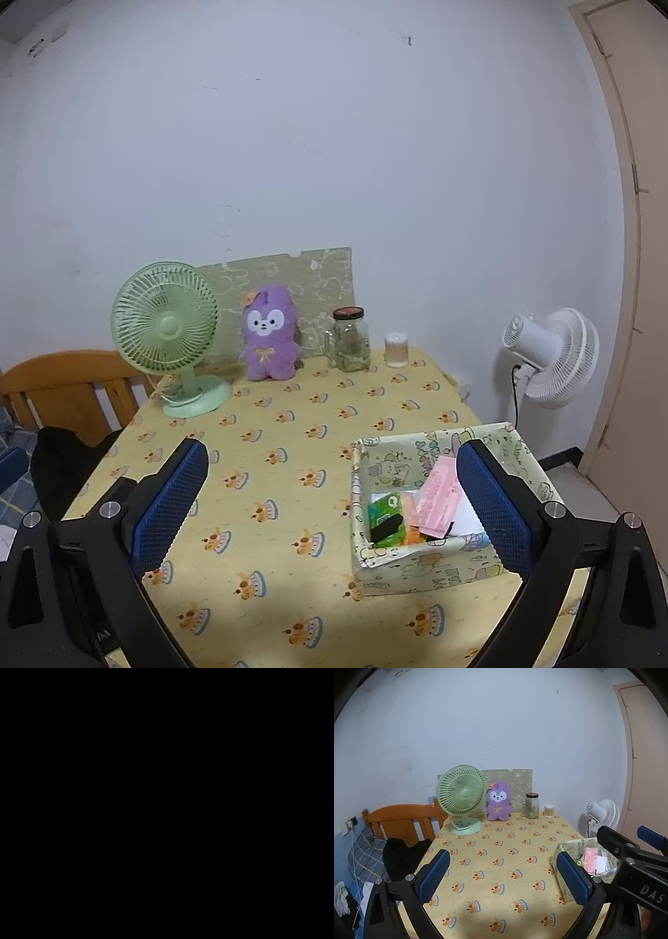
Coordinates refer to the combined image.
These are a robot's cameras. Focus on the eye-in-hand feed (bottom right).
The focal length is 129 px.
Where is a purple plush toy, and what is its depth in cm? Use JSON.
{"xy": [498, 802], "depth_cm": 70.2}
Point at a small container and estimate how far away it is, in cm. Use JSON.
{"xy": [549, 811], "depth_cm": 72.7}
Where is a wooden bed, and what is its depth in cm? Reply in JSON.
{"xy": [403, 822], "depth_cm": 75.0}
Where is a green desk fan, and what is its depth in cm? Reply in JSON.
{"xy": [461, 799], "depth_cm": 48.9}
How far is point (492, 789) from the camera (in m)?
0.727
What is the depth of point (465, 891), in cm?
30.1
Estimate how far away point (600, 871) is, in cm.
24.2
